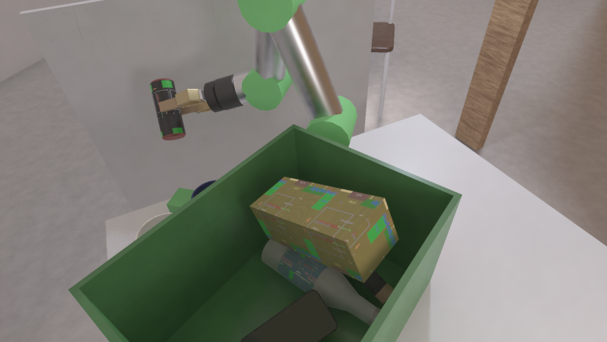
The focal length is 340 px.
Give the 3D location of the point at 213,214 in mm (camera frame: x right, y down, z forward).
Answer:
(-138, 66, 521)

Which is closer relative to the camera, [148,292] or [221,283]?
[148,292]

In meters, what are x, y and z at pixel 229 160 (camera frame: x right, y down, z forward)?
(-0.254, -0.036, 1.168)

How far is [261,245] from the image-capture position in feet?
2.207

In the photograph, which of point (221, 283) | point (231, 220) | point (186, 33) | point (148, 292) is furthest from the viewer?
point (186, 33)

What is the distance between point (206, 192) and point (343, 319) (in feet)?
1.003

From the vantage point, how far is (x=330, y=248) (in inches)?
16.32

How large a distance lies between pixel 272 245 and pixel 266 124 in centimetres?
61.3

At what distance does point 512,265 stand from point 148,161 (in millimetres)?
971

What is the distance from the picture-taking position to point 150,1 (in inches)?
31.34

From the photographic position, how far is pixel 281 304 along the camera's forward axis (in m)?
0.589

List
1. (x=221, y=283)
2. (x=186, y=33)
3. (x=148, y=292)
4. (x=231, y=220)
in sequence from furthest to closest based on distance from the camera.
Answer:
(x=186, y=33) → (x=221, y=283) → (x=231, y=220) → (x=148, y=292)

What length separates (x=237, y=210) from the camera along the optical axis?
0.566 metres

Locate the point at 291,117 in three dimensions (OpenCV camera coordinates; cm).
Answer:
(-4.1, -18.5, 117.4)

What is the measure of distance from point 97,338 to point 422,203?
131.7 cm

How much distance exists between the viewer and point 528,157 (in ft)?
6.118

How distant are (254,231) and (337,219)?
26.0cm

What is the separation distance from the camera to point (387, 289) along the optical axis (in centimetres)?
55.2

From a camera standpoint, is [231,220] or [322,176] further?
[322,176]

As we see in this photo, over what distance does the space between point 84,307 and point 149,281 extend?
0.103 metres

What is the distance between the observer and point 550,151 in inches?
74.37

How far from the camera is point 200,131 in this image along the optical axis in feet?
3.461
